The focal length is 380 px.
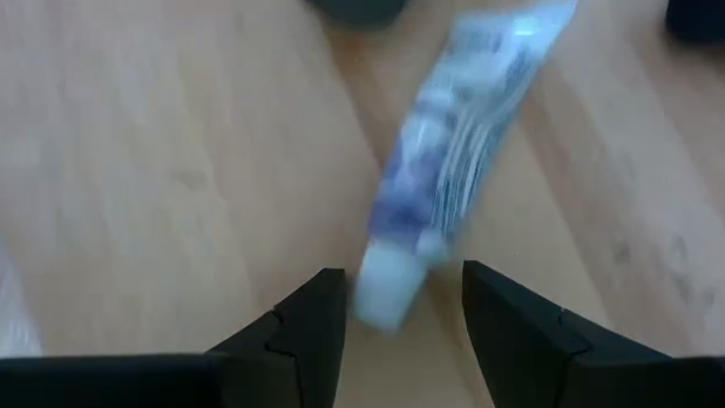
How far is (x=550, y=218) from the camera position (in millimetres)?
112

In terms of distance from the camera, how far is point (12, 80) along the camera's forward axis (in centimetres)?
11.6

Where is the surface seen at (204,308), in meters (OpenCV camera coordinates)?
(-0.044, 0.029, 0.106)

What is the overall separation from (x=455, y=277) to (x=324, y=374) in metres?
0.050

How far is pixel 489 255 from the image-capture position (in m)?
0.110

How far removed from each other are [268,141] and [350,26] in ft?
0.149

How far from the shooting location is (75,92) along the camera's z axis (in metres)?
0.116

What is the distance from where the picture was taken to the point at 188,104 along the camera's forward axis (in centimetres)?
11.6

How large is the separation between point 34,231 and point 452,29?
13.9 cm

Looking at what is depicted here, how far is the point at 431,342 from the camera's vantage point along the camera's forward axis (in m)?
0.106

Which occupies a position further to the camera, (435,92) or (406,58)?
(406,58)

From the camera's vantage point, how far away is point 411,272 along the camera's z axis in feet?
0.306

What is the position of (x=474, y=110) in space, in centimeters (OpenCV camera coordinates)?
(2.9, -2.4, 9.7)

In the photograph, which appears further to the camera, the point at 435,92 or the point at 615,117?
the point at 615,117

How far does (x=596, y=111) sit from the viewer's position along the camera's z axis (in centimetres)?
11.8

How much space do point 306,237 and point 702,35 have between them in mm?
131
